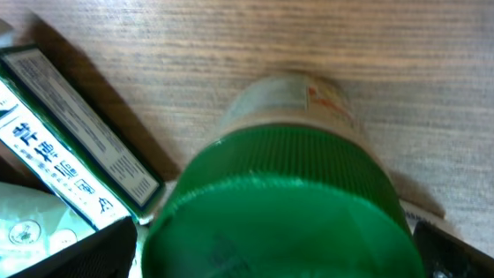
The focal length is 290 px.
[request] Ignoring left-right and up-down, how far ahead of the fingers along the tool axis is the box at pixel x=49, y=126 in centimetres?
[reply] 3.7 cm.
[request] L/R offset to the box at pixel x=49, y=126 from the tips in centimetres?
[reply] 9.5 cm left.
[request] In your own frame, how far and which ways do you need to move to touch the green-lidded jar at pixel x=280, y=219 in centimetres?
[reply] 0.2 cm right, 3.1 cm up, 2.7 cm back.
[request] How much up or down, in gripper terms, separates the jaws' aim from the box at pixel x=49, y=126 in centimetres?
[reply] 2.2 cm up.
